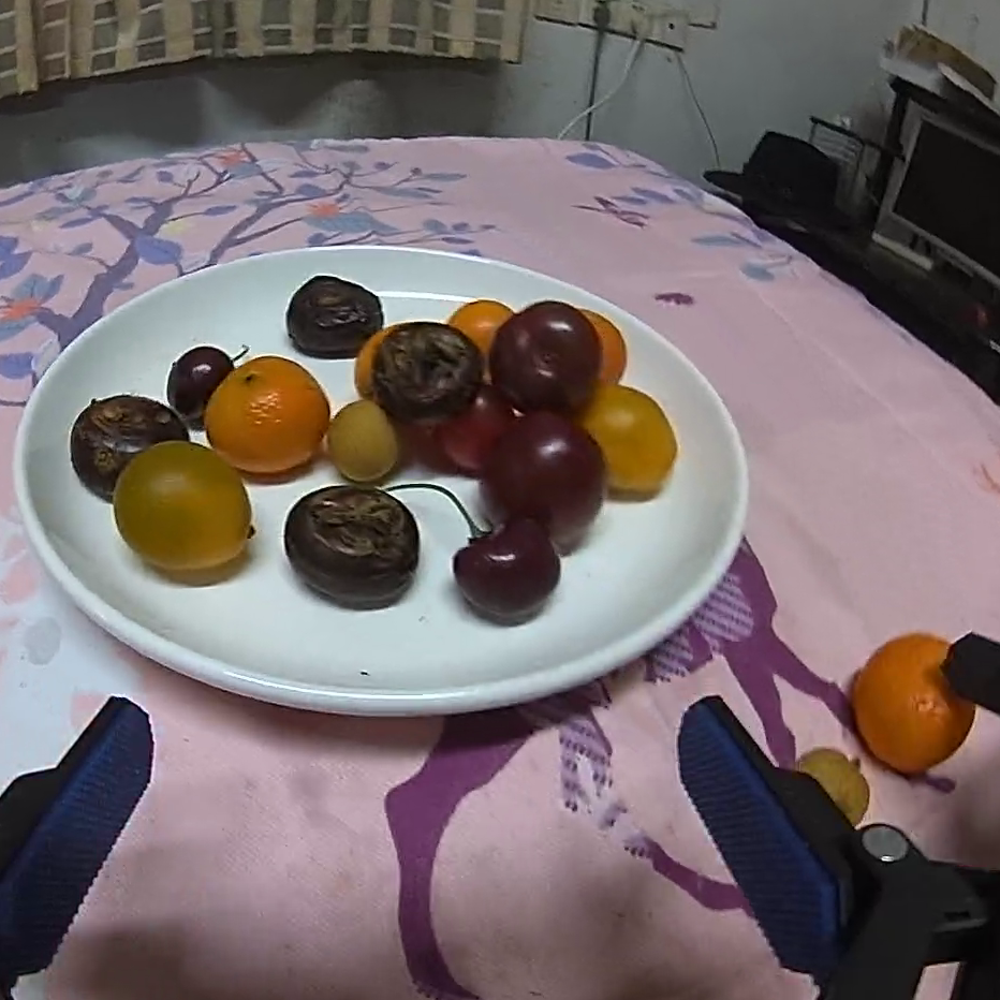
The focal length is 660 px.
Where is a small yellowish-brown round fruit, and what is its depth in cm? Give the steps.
Pixel: (359, 435)
Edges: (340, 410), (384, 476)
Span in the image = √((384 - 340)² + (476 - 410)²) = 79 px
True span ≈ 2.6 cm
Depth = focal length × true span / span in the image = 660 × 2.6 / 79 = 21.7 cm
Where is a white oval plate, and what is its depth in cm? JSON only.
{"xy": [252, 633], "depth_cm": 17.6}
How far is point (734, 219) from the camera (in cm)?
52.8
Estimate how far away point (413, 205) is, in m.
0.480
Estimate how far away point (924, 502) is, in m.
0.251
